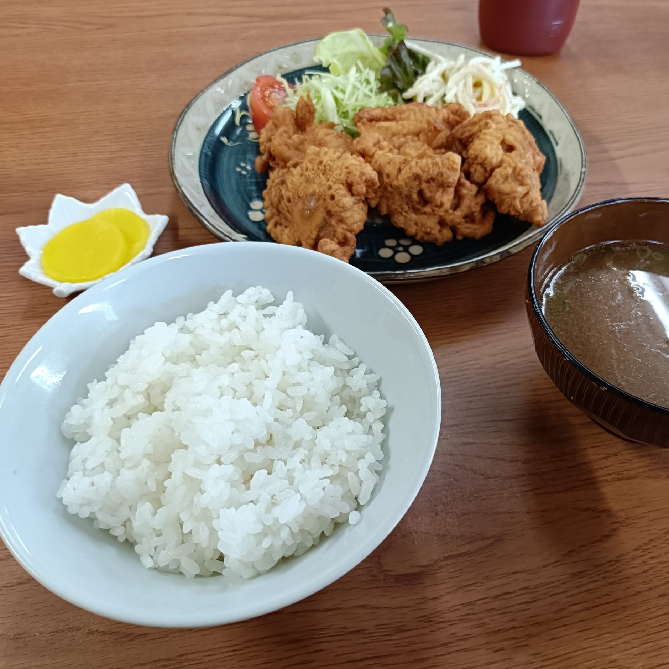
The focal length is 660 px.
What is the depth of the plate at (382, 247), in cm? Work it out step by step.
Endpoints: (170, 159), (586, 159)
Physical size ≈ 24.4 cm
Apparent size = 586 - 170 = 416 px
Distance = focal length * physical size / apparent size = 660 * 24.4 / 416 = 38.7 cm
